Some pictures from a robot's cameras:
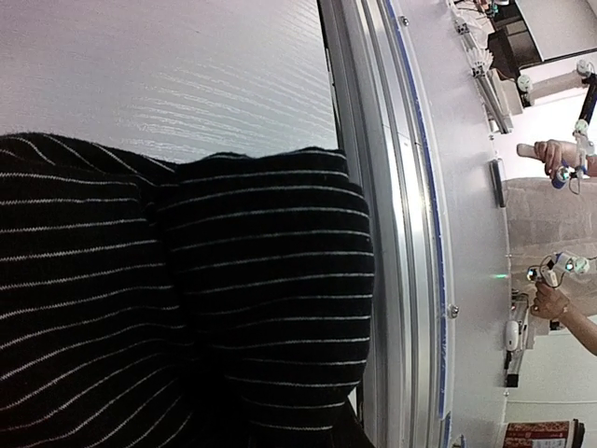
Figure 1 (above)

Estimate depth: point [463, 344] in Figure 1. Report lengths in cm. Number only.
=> 23.8
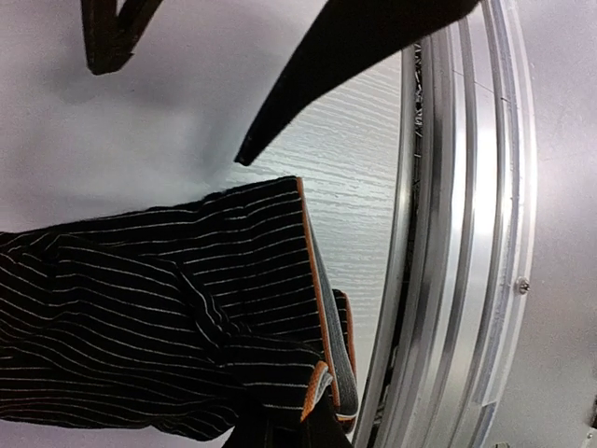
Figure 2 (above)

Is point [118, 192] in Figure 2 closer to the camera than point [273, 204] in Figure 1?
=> no
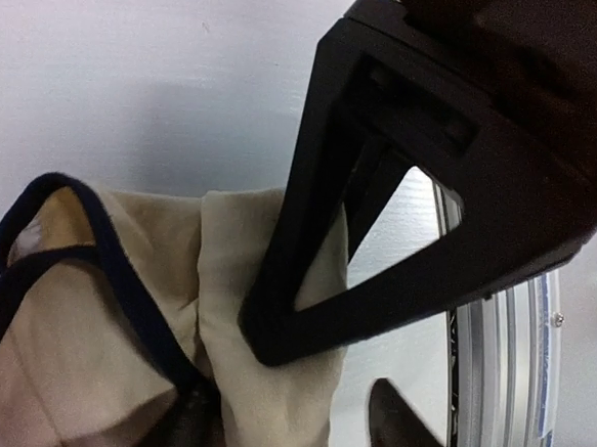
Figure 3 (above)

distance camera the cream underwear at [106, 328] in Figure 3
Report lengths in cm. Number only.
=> 8.0
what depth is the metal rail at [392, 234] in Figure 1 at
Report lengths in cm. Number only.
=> 16.4
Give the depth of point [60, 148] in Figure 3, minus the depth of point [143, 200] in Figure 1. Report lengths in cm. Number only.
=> 2.2
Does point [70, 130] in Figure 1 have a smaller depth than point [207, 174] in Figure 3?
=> yes
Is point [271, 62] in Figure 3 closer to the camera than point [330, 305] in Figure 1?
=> no
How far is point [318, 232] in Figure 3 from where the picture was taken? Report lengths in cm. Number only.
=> 8.2
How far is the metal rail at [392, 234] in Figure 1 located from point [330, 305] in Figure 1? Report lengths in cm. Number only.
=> 11.4
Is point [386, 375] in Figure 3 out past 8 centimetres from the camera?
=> yes
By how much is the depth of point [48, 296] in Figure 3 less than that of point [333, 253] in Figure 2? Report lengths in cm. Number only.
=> 7.1
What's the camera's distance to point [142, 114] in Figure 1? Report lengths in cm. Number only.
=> 8.5
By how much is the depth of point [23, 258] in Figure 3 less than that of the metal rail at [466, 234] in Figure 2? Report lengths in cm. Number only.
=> 8.4
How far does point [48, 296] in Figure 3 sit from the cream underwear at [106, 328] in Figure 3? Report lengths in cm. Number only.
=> 1.8
